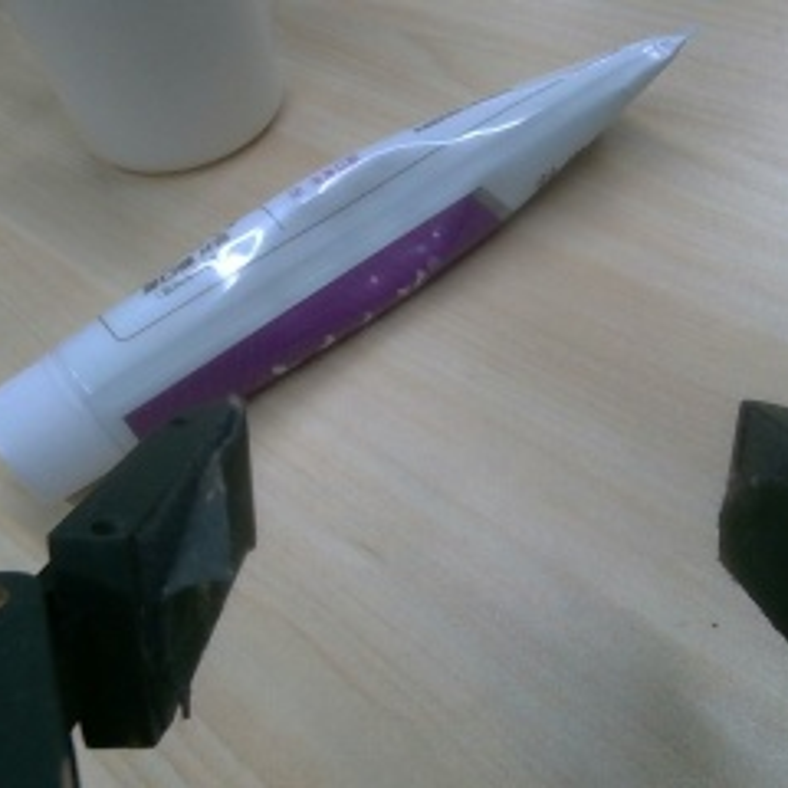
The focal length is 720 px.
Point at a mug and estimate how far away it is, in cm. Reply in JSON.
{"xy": [162, 64], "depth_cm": 19.8}
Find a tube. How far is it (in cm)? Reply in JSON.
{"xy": [352, 247], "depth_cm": 16.7}
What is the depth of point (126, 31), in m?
0.19
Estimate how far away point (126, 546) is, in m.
0.07
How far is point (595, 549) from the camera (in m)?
0.14
